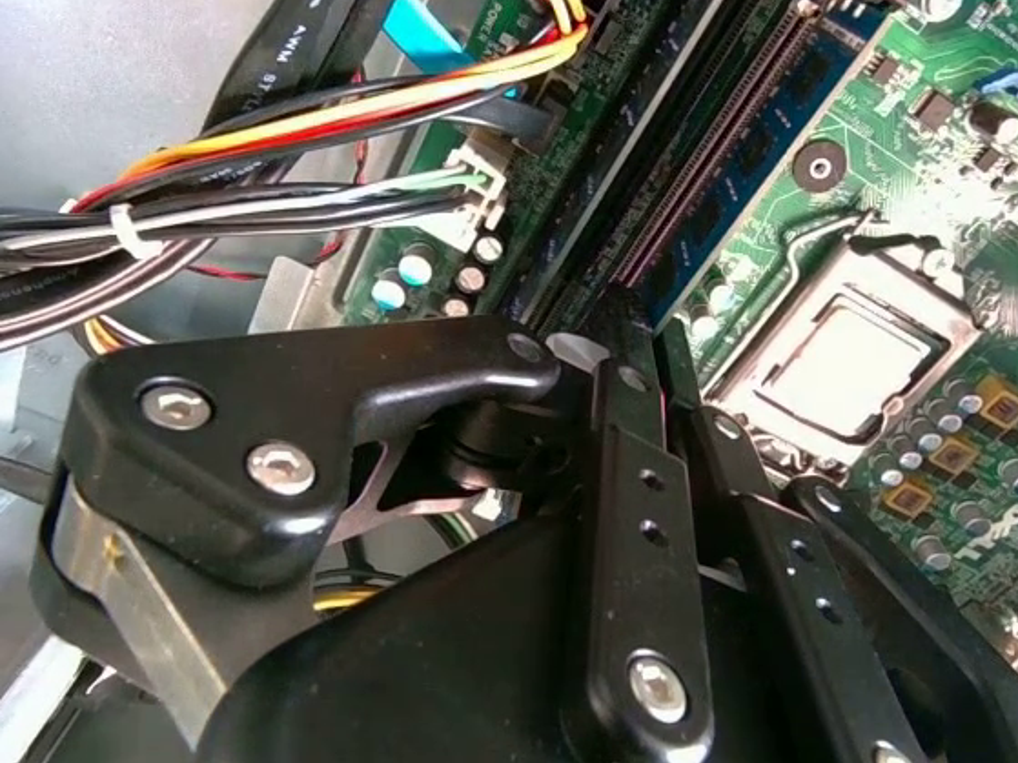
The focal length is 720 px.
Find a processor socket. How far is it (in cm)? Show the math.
Pixel: (867, 337)
Endpoints: (772, 436), (924, 276)
Size in the image = sqrt((924 - 772)^2 + (436 - 276)^2) = 221 px
Physical size: about 5.6 cm
Depth = focal length * physical size / size in the image = 720 * 5.6 / 221 = 18.2 cm
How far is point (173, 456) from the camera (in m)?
0.07
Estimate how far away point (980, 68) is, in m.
0.15
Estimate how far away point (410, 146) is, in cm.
16.6
